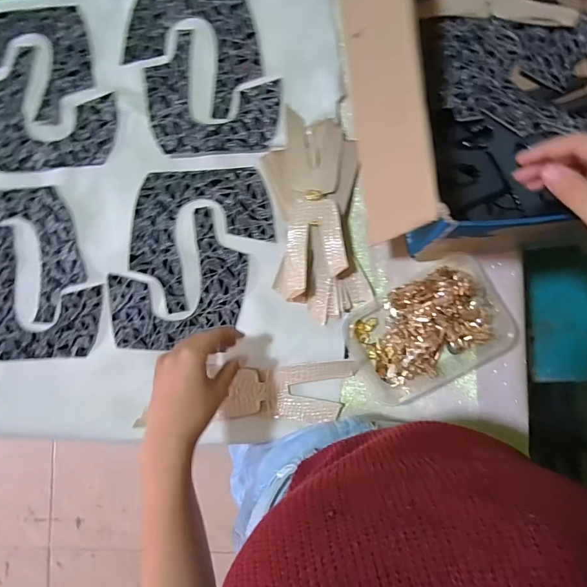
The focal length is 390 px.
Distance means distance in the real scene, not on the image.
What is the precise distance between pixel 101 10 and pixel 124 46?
0.07 m

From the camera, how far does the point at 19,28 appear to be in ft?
1.84

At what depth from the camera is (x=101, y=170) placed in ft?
1.74

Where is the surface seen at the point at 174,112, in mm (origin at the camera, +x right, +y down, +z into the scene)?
(-157, -242, 523)

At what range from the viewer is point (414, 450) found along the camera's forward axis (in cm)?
25.9

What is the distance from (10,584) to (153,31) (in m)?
1.61

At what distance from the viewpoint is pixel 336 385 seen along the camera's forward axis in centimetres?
49.3

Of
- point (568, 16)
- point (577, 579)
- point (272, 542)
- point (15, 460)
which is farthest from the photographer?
point (15, 460)

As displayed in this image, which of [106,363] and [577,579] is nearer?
[577,579]

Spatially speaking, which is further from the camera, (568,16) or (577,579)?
(568,16)

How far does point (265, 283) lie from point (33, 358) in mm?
335

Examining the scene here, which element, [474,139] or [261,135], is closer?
[474,139]

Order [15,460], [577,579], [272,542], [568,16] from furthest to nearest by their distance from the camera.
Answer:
[15,460], [568,16], [272,542], [577,579]

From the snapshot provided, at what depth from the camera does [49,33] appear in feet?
1.82

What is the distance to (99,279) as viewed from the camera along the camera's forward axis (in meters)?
0.54

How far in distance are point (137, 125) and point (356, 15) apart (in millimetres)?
310

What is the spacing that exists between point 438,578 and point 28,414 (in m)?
0.56

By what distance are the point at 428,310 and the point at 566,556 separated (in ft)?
0.97

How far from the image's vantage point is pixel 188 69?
52.9 cm

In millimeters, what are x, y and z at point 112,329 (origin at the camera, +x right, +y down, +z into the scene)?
(-240, 47, 534)

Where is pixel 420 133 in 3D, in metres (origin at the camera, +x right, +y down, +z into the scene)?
(0.105, -0.132, 0.316)

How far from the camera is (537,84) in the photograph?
450 millimetres

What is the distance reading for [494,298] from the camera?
45.4 centimetres
